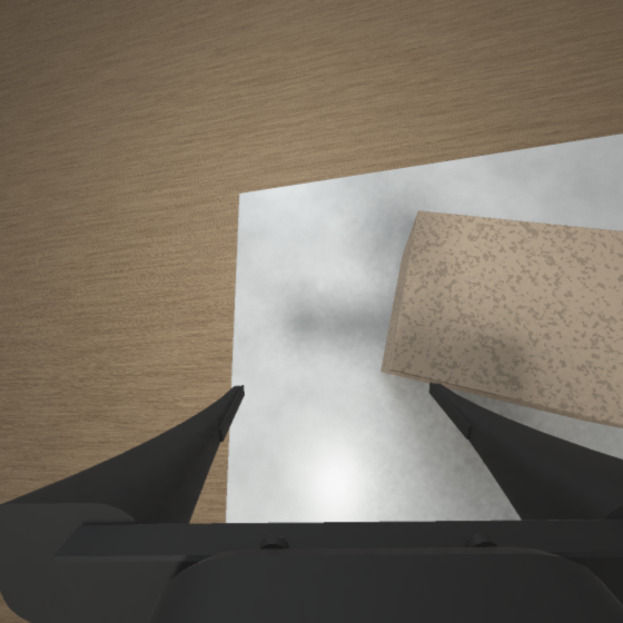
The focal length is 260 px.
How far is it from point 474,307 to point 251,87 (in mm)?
1859

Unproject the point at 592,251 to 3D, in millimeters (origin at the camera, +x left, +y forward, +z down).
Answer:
(-153, 141, -32)

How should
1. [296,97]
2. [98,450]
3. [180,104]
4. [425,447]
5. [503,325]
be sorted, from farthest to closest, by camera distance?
[180,104]
[296,97]
[98,450]
[425,447]
[503,325]

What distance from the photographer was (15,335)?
133.2cm

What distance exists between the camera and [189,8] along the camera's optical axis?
68.05 inches

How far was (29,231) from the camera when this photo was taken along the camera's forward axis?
1493 mm

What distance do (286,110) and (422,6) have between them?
0.908 meters

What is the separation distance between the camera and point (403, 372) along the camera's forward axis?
144mm

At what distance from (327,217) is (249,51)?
1.956 meters

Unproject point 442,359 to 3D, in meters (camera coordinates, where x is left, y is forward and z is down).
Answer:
(-0.071, 0.142, 0.026)

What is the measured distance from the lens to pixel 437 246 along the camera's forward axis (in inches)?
6.19

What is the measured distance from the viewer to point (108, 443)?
1104 mm

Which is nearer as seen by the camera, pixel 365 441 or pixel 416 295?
pixel 416 295

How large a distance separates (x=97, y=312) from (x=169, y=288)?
15.58 inches

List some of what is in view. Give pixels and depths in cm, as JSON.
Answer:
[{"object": "box", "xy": [512, 314], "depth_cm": 14.1}]

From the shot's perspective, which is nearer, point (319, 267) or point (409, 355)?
point (409, 355)

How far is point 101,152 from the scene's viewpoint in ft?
5.064

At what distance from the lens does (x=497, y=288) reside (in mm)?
145
